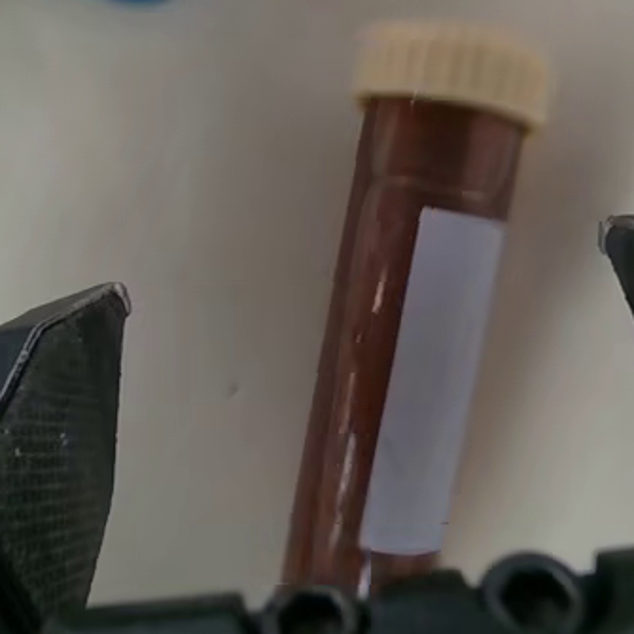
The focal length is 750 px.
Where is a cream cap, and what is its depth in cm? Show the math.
Location: (455, 70)
Opposite edges: (360, 54), (550, 82)
Apparent size = √((550 − 360)² + (82 − 54)²) = 192 px
Real size ≈ 3.4 cm
Depth = focal length × real size ÷ apparent size = 750 × 3.4 ÷ 192 = 13.3 cm
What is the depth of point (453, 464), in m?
0.133
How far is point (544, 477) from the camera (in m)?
0.143
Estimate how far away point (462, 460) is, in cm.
14.6
